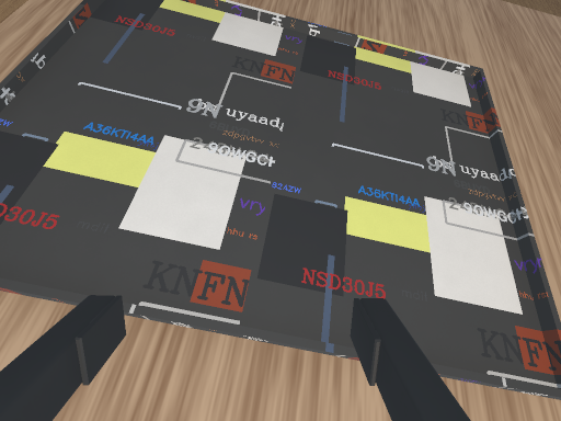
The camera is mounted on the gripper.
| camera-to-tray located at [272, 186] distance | 7 inches. |
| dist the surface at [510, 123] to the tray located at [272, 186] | 8 inches. |
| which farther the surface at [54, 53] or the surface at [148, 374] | The surface at [54, 53]. |
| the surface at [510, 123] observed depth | 9 inches. |
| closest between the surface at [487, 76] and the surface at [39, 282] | The surface at [39, 282]. |
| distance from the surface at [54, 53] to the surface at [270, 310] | 8 inches. |
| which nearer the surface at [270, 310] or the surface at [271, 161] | The surface at [270, 310]. |
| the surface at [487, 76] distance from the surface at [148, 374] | 13 inches. |
